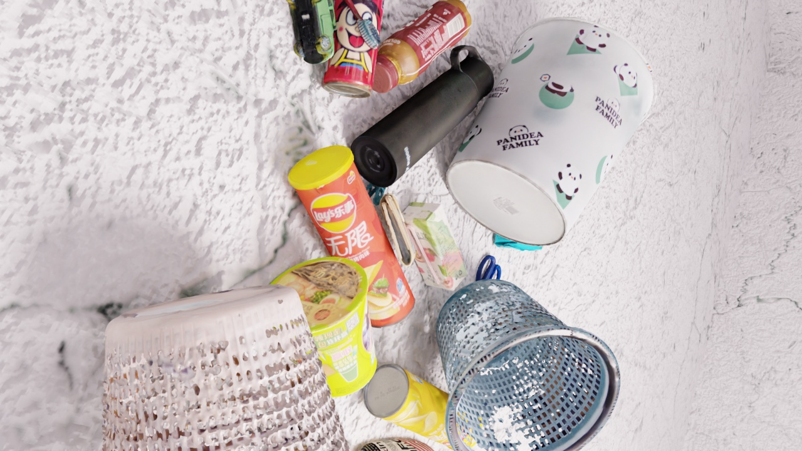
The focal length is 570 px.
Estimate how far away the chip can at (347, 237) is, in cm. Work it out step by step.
Edge pixels: (312, 152), (398, 322)
Physical size parallel to the image plane ≈ 21.4 cm
Apparent size = √((398 - 312)² + (322 - 152)²) = 191 px
Depth = focal length × physical size / apparent size = 570 × 21.4 / 191 = 63.9 cm
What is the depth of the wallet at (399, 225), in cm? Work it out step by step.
Edge pixels: (384, 195), (409, 266)
Physical size parallel to the image plane ≈ 8.9 cm
Apparent size = √((409 - 384)² + (266 - 195)²) = 75 px
Depth = focal length × physical size / apparent size = 570 × 8.9 / 75 = 67.6 cm
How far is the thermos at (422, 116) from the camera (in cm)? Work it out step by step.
Edge pixels: (360, 174), (484, 60)
Physical size parallel to the image plane ≈ 21.1 cm
Apparent size = √((484 - 360)² + (174 - 60)²) = 168 px
Depth = focal length × physical size / apparent size = 570 × 21.1 / 168 = 71.6 cm
